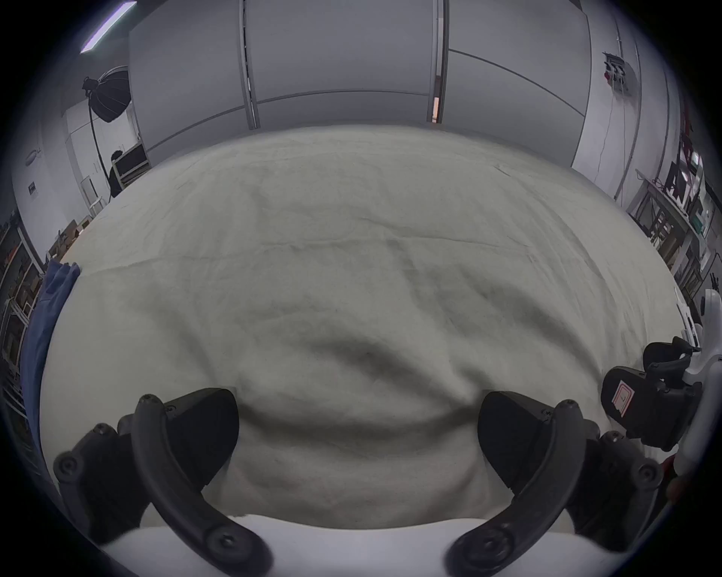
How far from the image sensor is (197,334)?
0.09m

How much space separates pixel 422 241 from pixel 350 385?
0.308 ft

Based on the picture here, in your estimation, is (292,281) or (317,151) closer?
(292,281)

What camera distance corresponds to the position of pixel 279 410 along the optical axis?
6.9cm

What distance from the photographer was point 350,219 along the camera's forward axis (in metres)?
0.14

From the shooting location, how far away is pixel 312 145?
28.5 centimetres

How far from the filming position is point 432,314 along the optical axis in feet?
0.31

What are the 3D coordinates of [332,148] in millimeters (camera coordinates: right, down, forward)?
(-41, -206, 268)

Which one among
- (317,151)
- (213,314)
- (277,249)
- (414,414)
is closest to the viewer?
(414,414)

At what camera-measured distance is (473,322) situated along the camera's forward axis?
0.09 m

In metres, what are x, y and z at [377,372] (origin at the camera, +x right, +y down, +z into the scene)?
(0.006, 0.033, 0.080)

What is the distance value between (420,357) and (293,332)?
2.16 inches

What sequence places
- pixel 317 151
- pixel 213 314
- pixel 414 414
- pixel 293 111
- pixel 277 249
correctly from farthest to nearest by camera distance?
pixel 293 111 > pixel 317 151 > pixel 277 249 > pixel 213 314 > pixel 414 414

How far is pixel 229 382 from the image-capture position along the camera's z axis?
0.245ft

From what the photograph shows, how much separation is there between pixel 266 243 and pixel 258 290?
0.04 m

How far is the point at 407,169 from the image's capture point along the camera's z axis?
208 mm

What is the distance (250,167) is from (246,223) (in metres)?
0.16

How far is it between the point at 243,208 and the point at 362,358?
0.527 ft

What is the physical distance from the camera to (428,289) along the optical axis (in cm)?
10.3

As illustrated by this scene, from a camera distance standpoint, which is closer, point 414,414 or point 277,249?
point 414,414

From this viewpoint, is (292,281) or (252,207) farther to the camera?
(252,207)

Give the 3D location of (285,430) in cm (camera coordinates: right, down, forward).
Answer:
(-2.9, 5.4, 6.7)

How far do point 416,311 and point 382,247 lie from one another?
0.151ft
